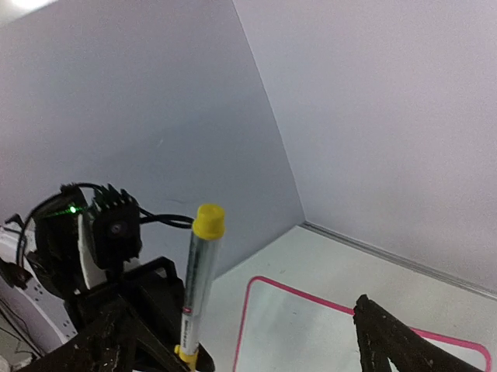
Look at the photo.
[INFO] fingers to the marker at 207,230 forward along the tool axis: 0.2 inches.
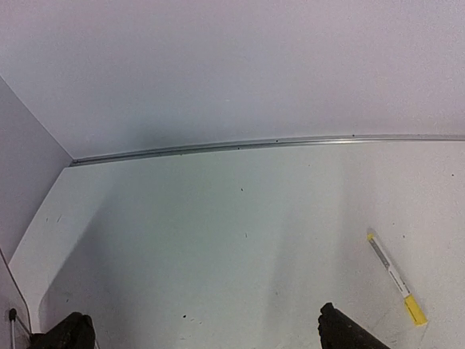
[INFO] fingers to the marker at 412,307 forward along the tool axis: 3.7 inches.
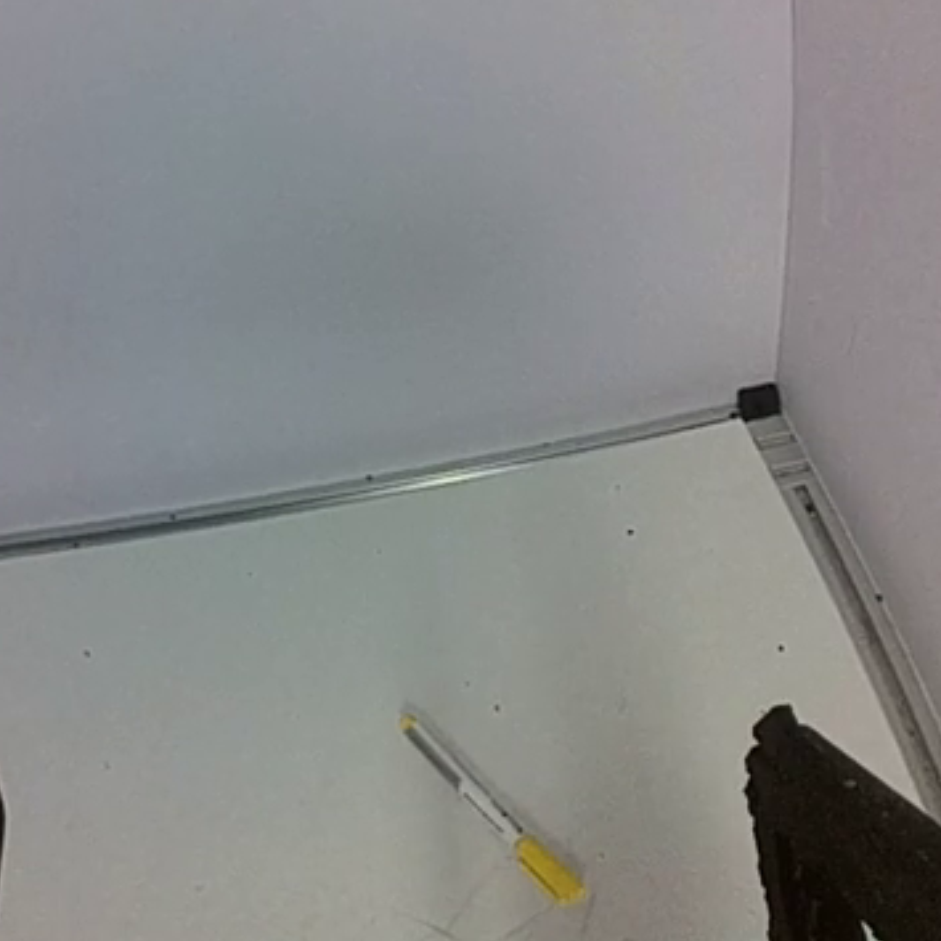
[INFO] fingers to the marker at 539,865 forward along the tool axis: 6.8 inches.
